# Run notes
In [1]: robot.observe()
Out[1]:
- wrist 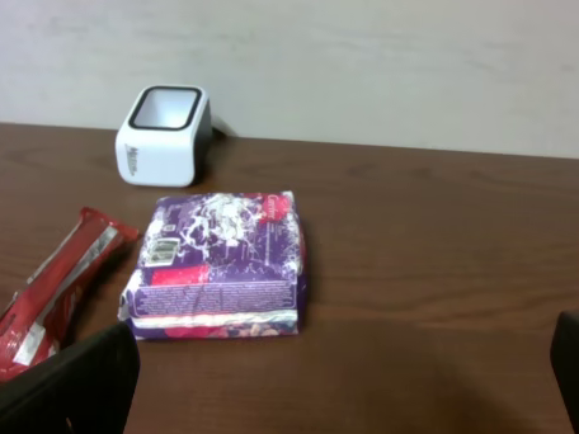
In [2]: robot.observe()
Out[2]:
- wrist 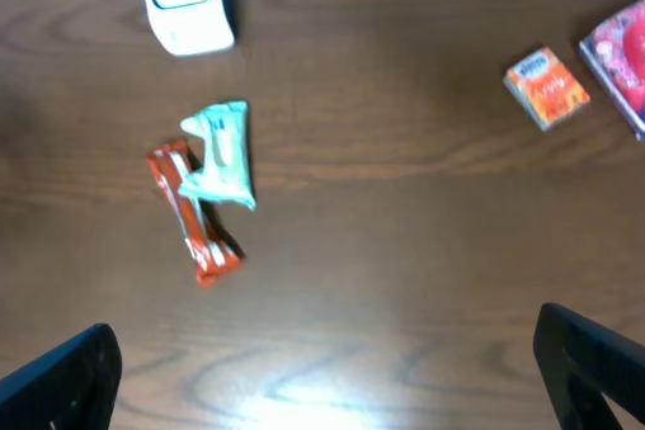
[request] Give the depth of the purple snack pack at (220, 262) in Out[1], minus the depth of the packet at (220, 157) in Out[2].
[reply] -17.6 cm
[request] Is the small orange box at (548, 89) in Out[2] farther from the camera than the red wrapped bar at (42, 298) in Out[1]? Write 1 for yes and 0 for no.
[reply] 1
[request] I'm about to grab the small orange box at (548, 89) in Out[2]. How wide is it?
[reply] approximately 7.8 cm
